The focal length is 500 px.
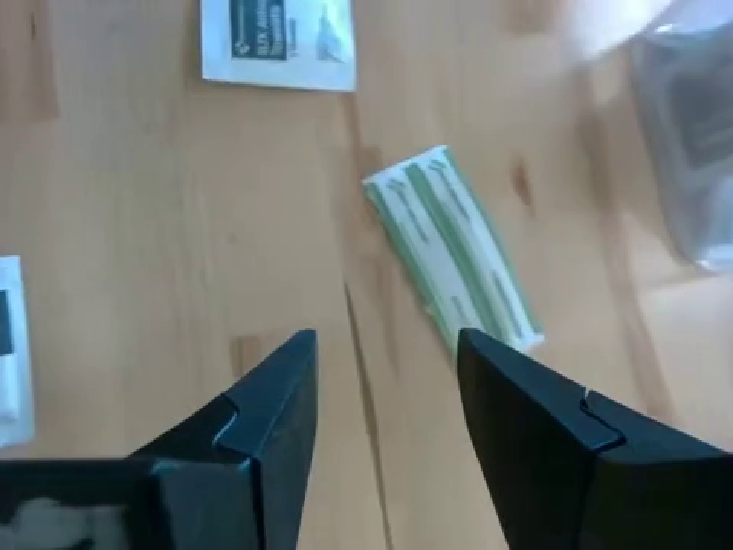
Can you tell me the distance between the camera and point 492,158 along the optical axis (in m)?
0.207

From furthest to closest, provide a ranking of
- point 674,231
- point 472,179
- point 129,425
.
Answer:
point 674,231 → point 472,179 → point 129,425

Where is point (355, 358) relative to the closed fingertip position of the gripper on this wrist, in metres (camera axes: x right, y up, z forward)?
(-0.011, -0.012, 0.070)

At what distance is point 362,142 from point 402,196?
26 mm

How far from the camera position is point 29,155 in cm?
15.5

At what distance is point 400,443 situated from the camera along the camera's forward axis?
0.593 feet

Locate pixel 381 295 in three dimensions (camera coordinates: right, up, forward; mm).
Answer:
(5, -8, 185)

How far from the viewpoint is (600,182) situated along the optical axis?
0.730 ft

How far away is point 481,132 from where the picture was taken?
207 millimetres

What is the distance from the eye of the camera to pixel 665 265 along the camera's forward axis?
0.746 ft

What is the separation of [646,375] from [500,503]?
162 mm

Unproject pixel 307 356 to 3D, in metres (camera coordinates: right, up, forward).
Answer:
(-0.011, -0.015, 0.091)

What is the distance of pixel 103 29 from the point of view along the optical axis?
0.548 ft

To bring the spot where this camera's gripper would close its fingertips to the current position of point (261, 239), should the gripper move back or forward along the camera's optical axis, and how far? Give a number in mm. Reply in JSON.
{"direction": "forward", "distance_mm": 65}

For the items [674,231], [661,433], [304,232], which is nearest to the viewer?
[661,433]

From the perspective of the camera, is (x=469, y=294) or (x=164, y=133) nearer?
(x=164, y=133)

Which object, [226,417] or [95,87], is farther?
[95,87]

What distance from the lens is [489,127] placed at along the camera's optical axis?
0.684 feet

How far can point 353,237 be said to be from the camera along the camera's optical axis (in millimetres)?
185

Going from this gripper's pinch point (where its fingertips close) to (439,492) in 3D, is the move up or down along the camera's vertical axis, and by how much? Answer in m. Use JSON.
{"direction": "down", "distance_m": 0.062}

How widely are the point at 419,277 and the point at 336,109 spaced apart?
2.82 inches

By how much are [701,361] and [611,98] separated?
12.6 cm

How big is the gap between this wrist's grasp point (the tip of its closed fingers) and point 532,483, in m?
0.040

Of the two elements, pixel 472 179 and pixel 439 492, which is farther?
pixel 472 179

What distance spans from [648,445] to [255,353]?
5.12 inches

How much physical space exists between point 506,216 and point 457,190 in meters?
0.024

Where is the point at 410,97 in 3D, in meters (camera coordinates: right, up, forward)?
(0.017, 0.072, 0.199)
